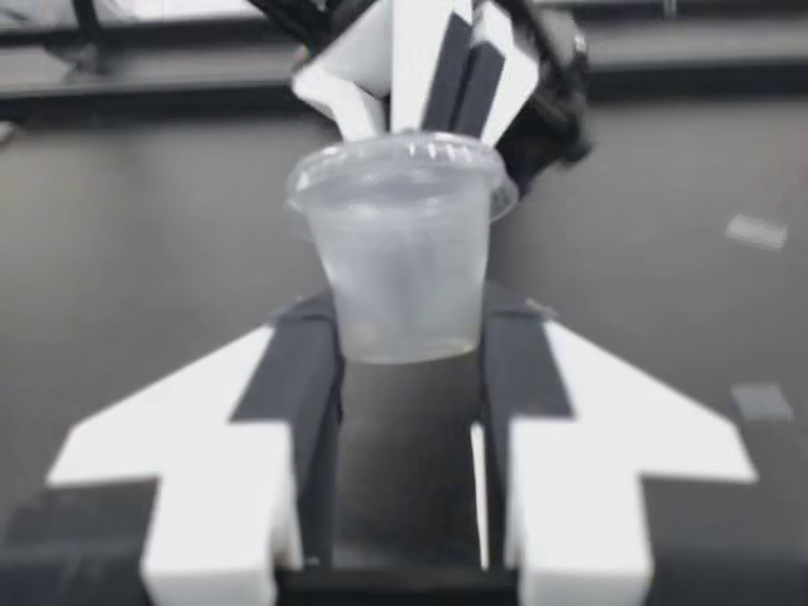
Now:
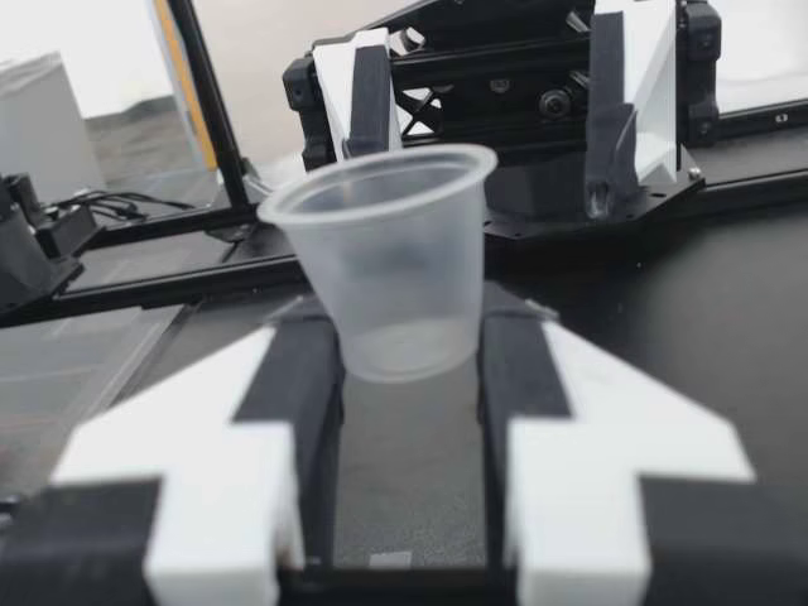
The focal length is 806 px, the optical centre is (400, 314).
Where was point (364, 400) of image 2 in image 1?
[206, 242]
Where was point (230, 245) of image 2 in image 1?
[71, 65]
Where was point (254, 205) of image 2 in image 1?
[104, 26]
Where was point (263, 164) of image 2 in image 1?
out of view
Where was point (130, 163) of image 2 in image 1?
out of view
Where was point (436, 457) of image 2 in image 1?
[278, 306]
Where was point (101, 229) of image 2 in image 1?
out of view
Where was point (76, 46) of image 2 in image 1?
out of view
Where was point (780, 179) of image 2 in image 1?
[663, 67]
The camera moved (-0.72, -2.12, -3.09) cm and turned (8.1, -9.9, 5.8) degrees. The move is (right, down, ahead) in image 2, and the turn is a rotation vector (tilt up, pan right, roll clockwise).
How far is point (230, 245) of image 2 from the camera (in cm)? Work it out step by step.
Match in image 1: (71, 65)
Lens distortion: small
With the camera's turn undone = (71, 65) rotated by (-8.1, 9.9, -5.8) degrees = (215, 220)
Disparity in y = 220 - 245 = -25 px
Pixels from centre = 220 - 314 = -94 px
Depth = (focal length * move down - pixels from centre * move ahead) / disparity = (806 * (-2.12) - (-94) * (-3.09)) / (-25) = (-1708.72 - 290.46) / (-25) = -1999.18 / (-25) = 80.0 cm
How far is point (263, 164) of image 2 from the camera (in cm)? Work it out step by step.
Match in image 1: out of view, so can't triangulate
Depth by eye ≈ 86.1 cm
